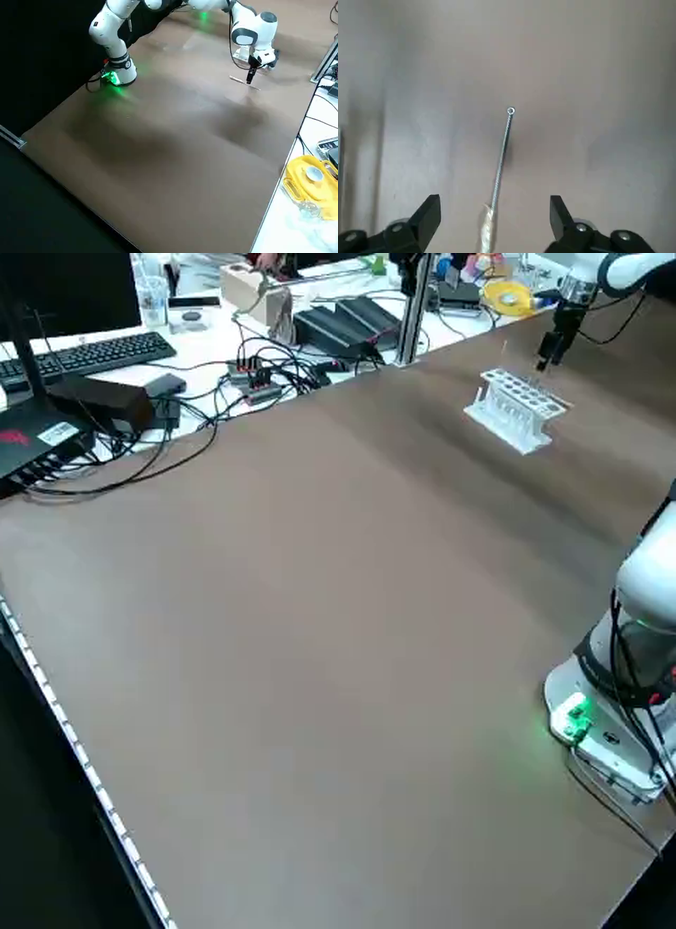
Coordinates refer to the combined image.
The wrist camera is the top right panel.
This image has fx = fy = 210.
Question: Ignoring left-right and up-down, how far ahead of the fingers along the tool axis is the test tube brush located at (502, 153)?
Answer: 4.7 centimeters

